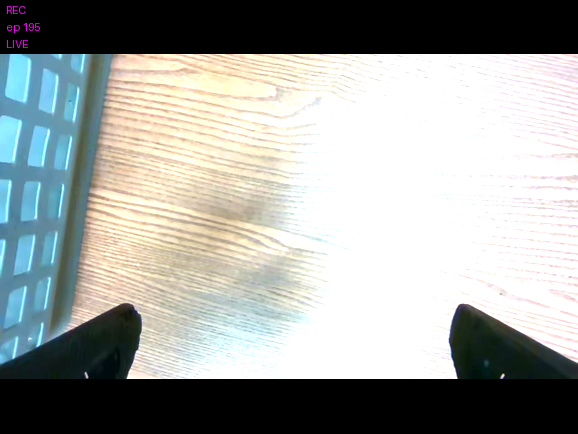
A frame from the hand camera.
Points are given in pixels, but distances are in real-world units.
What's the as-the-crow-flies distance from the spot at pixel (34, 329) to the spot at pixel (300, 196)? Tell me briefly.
Just about 9.0 inches.

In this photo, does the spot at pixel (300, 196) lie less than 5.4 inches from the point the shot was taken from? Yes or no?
No

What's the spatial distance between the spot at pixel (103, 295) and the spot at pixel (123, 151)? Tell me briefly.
Around 5.3 inches.

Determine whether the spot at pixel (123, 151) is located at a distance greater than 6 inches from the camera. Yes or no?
Yes

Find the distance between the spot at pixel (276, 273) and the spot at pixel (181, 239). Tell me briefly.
roughly 3.6 inches

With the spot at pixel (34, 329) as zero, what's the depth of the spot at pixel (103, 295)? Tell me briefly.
My estimate is 2.0 inches.

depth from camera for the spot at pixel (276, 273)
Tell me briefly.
Estimated at 10.3 inches.

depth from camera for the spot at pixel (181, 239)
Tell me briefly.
It's roughly 10.4 inches from the lens.

